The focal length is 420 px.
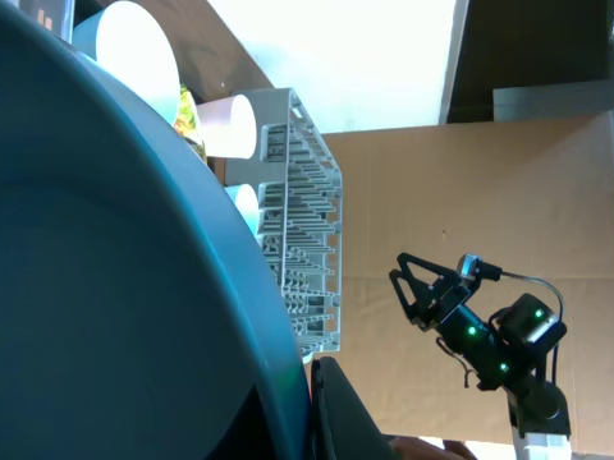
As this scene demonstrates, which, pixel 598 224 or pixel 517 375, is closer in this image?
pixel 517 375

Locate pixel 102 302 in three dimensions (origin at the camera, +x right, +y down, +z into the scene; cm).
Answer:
(-6.4, 2.2, 12.8)

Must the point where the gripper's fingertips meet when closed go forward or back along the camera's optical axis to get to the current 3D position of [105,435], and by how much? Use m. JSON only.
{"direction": "forward", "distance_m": 0.039}

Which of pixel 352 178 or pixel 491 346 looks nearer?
pixel 491 346

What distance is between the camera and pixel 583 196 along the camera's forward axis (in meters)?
1.009

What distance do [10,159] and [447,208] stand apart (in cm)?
106.6

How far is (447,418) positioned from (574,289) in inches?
17.56

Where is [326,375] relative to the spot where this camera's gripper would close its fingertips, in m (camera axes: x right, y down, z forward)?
(0.006, -0.006, -0.015)

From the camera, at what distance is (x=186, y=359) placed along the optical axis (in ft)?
0.390

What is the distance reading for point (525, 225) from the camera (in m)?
1.036

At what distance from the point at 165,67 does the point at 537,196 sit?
94.8 cm

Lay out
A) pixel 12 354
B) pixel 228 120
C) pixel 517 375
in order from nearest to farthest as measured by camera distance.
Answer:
pixel 12 354, pixel 228 120, pixel 517 375

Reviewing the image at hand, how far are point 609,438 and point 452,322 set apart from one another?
72.3 cm

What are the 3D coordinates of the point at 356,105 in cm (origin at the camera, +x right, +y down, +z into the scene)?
(12.0, -30.5, 101.7)

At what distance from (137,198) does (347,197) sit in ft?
3.485

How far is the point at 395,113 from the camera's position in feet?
3.493

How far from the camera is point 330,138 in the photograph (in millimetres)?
1189

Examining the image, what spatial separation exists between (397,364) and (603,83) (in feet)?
2.847

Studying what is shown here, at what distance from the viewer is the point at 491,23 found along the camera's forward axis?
2.520ft

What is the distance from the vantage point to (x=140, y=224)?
116 mm

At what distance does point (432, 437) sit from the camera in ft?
3.471

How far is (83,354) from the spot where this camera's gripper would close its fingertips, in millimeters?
81

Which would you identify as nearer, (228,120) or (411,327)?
(228,120)

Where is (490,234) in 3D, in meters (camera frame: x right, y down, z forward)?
(0.464, 0.011, 1.054)

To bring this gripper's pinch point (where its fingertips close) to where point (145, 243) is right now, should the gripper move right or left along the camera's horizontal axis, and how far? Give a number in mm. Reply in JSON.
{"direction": "left", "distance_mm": 44}

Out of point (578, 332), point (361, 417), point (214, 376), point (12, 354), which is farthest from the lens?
point (578, 332)

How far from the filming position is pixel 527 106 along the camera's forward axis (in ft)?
3.462
